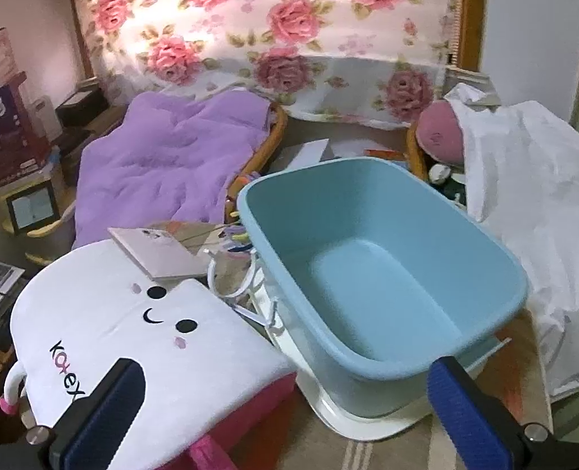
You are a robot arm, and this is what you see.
distance between point column 569, row 155 and the empty light-blue tub @ column 379, row 262: 623mm
camera-to-point column 74, row 443 distance: 58mm
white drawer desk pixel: not in view
distance point column 416, row 424 to point column 177, row 111: 1025mm
measured depth of the white cloth @ column 536, row 217: 650mm
